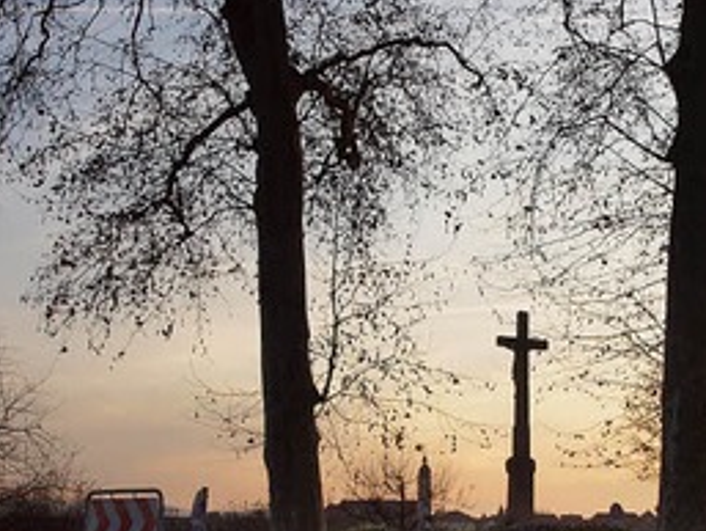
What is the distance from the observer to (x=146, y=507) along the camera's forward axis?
1421cm

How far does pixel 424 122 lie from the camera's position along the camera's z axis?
64.3ft

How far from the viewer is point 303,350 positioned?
16731 mm

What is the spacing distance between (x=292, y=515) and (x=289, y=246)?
313 cm

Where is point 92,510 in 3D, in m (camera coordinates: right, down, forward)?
(-2.60, 2.46, 14.79)

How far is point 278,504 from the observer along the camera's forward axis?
16.6 meters

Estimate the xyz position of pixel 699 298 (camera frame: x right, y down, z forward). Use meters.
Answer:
(3.67, 0.35, 14.94)

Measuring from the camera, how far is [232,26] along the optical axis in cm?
1806

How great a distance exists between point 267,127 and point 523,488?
1452 centimetres

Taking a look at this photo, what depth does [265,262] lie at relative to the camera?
1704cm

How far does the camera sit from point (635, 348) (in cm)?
2162

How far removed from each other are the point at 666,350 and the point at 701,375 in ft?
1.79

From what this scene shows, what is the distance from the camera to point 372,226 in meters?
19.9

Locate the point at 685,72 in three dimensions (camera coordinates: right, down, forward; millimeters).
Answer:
(3714, -2165, 15798)

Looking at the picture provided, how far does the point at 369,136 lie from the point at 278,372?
13.7 ft

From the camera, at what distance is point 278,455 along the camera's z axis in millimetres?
16621
